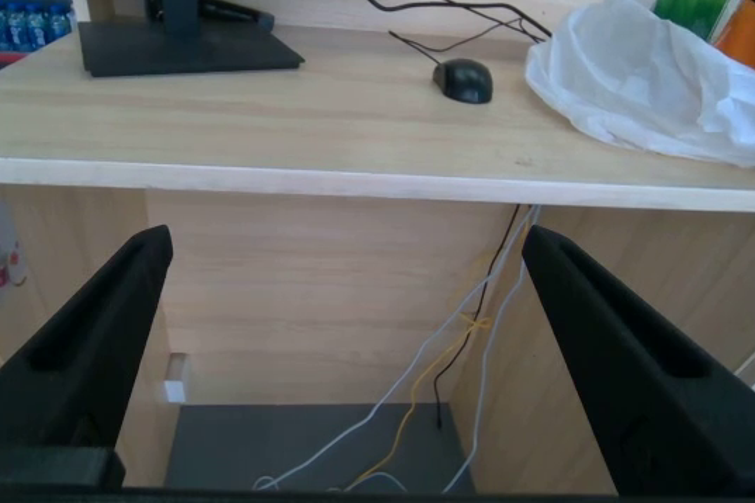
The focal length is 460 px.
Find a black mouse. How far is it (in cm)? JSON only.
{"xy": [463, 76], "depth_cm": 46.2}
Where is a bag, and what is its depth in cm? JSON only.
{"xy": [650, 90], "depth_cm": 36.7}
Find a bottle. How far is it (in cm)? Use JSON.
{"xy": [38, 27], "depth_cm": 152.6}
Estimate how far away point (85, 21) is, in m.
0.577
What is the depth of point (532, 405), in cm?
89.5
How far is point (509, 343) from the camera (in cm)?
96.6
